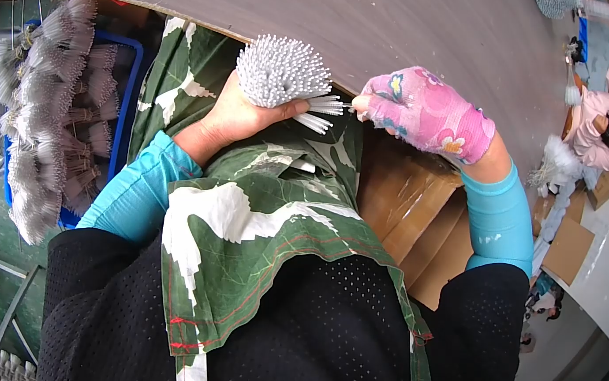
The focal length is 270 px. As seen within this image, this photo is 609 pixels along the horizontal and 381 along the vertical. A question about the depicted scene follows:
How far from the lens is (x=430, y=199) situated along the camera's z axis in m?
0.477

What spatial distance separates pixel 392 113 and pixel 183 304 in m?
0.217

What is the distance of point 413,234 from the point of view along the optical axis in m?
0.473

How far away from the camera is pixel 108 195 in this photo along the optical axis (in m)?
0.238

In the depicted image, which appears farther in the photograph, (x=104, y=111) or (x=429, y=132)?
(x=104, y=111)

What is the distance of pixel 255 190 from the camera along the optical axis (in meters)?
0.237

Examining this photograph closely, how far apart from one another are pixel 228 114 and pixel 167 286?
189mm

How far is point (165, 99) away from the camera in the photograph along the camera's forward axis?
298 mm

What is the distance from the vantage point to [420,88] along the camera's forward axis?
19.8 cm

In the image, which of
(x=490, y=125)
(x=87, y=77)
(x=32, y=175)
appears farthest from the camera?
(x=87, y=77)

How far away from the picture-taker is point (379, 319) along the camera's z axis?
190 mm

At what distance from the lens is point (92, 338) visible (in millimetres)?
113

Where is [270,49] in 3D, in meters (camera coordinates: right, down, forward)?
(-0.028, -0.127, 0.220)

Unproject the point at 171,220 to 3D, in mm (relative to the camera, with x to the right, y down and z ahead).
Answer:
(-96, 23, 179)

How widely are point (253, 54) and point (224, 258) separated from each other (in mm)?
175

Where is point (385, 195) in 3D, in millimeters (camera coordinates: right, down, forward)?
(173, 11, 559)

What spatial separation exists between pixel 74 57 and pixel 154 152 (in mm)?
392

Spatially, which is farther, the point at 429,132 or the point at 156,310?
the point at 429,132

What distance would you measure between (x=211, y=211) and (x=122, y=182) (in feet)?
0.473

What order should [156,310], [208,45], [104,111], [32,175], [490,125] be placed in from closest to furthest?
1. [156,310]
2. [490,125]
3. [208,45]
4. [32,175]
5. [104,111]

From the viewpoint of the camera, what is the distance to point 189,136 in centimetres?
27.3

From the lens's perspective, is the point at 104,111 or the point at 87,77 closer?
the point at 87,77

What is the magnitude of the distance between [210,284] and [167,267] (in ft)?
0.102
